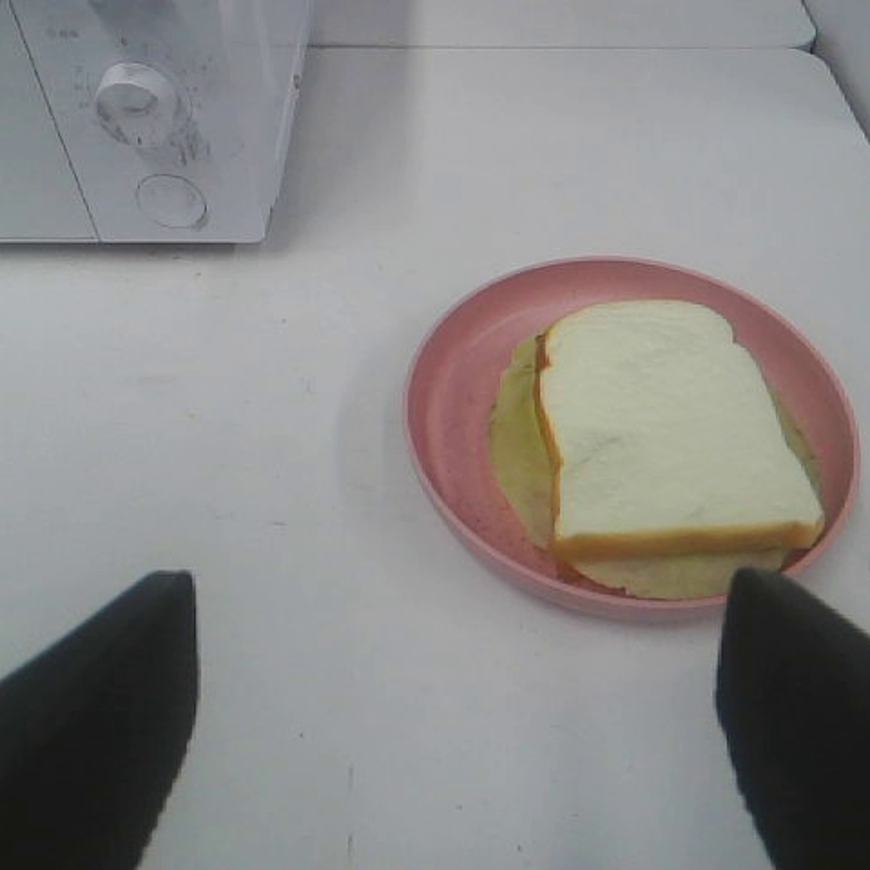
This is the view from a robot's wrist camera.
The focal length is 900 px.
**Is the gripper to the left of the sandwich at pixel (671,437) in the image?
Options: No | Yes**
Yes

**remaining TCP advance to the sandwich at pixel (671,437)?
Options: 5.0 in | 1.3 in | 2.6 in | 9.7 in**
9.7 in

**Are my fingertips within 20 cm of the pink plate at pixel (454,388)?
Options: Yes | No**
No

